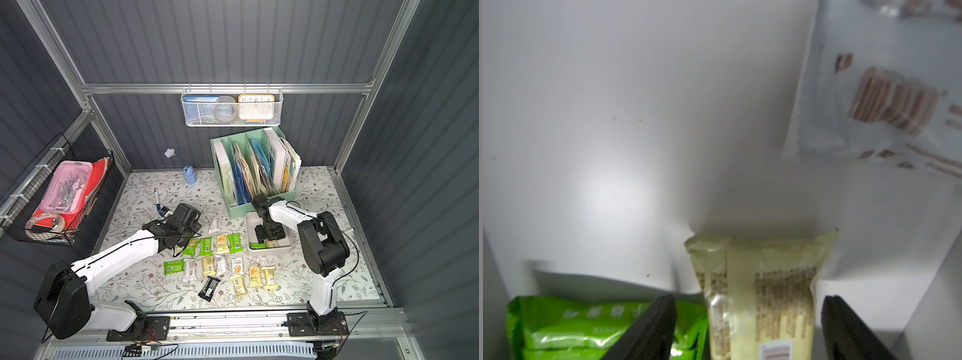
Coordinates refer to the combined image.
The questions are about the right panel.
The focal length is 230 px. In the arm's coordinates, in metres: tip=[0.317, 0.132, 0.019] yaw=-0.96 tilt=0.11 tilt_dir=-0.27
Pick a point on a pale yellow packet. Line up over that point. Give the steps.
Pale yellow packet: at (764, 258)
Spot straight below the gripper: (753, 307)
Gap right in the picture: about 0.004 m
Gap up in the picture: about 0.028 m
Picture right, in the arm's axes = (cos(yaw), sin(yaw)) = (cos(-0.96), sin(-0.96)) = (0.574, -0.819)
Picture up, in the arm's axes = (-sin(yaw), cos(yaw)) = (0.819, 0.574)
Move = gap right * picture right + gap up * picture up = 0.004 * (0.574, -0.819) + 0.028 * (0.819, 0.574) = (0.025, 0.013) m
New position = tip + move = (0.317, 0.132) + (0.025, 0.013) = (0.342, 0.145) m
Length of the move = sqrt(0.025^2 + 0.013^2) = 0.028 m
Lined up before the move (within 0.02 m)? 0.028 >= 0.02, so no
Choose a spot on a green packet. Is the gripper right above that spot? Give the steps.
Green packet: at (573, 328)
Spot straight below the gripper: (753, 307)
Gap right in the picture: about -0.069 m
Gap up in the picture: about -0.001 m
Picture right, in the arm's axes = (cos(yaw), sin(yaw)) = (cos(-0.96), sin(-0.96)) = (0.574, -0.819)
Picture up, in the arm's axes = (-sin(yaw), cos(yaw)) = (0.819, 0.574)
Move = gap right * picture right + gap up * picture up = -0.069 * (0.574, -0.819) + (-0.001) * (0.819, 0.574) = (-0.040, 0.056) m
New position = tip + move = (0.317, 0.132) + (-0.040, 0.056) = (0.277, 0.188) m
Length of the move = sqrt((-0.040)^2 + 0.056^2) = 0.069 m
Lined up (within 0.02 m)? 0.069 >= 0.02, so no
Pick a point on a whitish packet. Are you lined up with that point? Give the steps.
Whitish packet: at (915, 96)
Spot straight below the gripper: (753, 307)
Gap right in the picture: about 0.040 m
Gap up in the picture: about 0.078 m
Picture right, in the arm's axes = (cos(yaw), sin(yaw)) = (cos(-0.96), sin(-0.96)) = (0.574, -0.819)
Picture up, in the arm's axes = (-sin(yaw), cos(yaw)) = (0.819, 0.574)
Move = gap right * picture right + gap up * picture up = 0.040 * (0.574, -0.819) + 0.078 * (0.819, 0.574) = (0.087, 0.012) m
New position = tip + move = (0.317, 0.132) + (0.087, 0.012) = (0.404, 0.144) m
Length of the move = sqrt(0.087^2 + 0.012^2) = 0.088 m
Lined up (within 0.02 m)? 0.088 >= 0.02, so no
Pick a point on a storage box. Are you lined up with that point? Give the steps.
Storage box: at (608, 115)
Spot straight below the gripper: (753, 307)
Gap right in the picture: about -0.044 m
Gap up in the picture: about 0.071 m
Picture right, in the arm's axes = (cos(yaw), sin(yaw)) = (cos(-0.96), sin(-0.96)) = (0.574, -0.819)
Picture up, in the arm's axes = (-sin(yaw), cos(yaw)) = (0.819, 0.574)
Move = gap right * picture right + gap up * picture up = -0.044 * (0.574, -0.819) + 0.071 * (0.819, 0.574) = (0.033, 0.077) m
New position = tip + move = (0.317, 0.132) + (0.033, 0.077) = (0.350, 0.209) m
Length of the move = sqrt(0.033^2 + 0.077^2) = 0.084 m
Lined up (within 0.02 m)? 0.084 >= 0.02, so no
